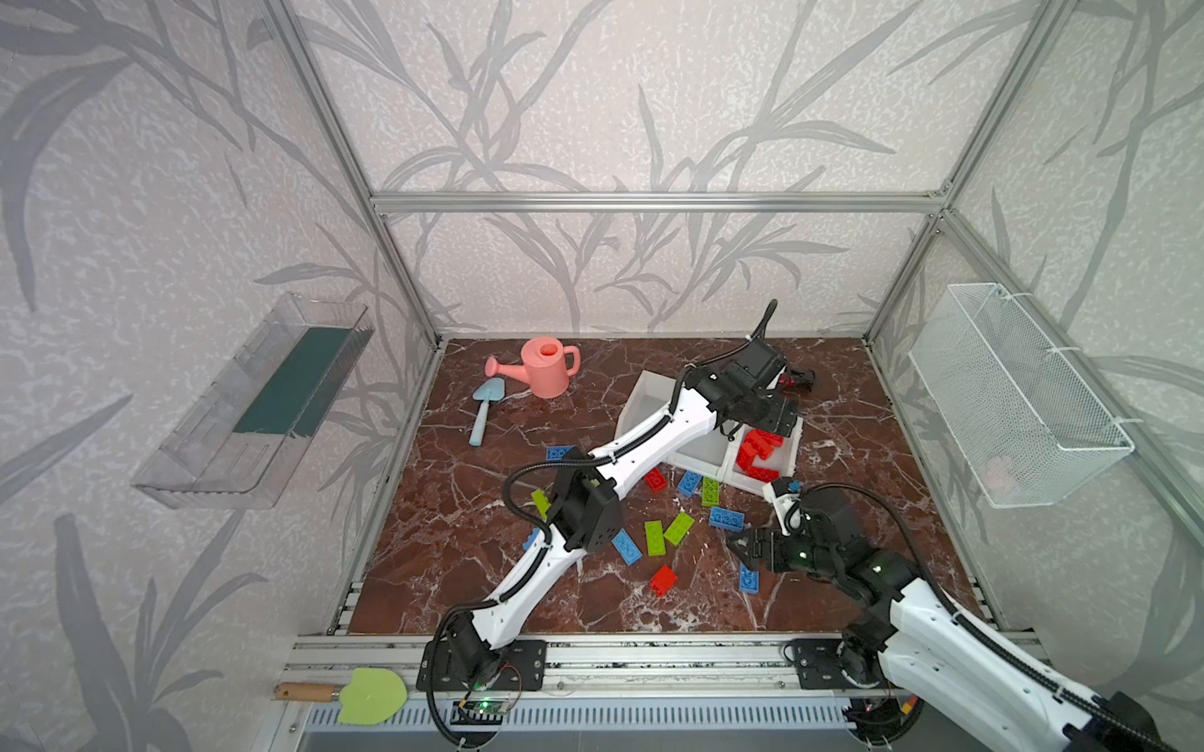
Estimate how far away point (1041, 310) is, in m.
0.76
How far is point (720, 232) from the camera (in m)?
1.04
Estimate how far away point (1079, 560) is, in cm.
70.6
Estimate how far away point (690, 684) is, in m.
0.74
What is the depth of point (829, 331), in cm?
127.2
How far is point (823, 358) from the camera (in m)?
1.19
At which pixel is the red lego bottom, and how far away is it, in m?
(665, 578), 0.817 m
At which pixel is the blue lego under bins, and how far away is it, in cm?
(688, 484), 94.2 cm
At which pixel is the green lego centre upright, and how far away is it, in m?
(654, 537), 0.885 m
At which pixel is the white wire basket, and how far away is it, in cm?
(1036, 430), 63.0 cm
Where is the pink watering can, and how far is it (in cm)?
(548, 366), 102.6 cm
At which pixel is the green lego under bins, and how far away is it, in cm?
(710, 485), 93.9 cm
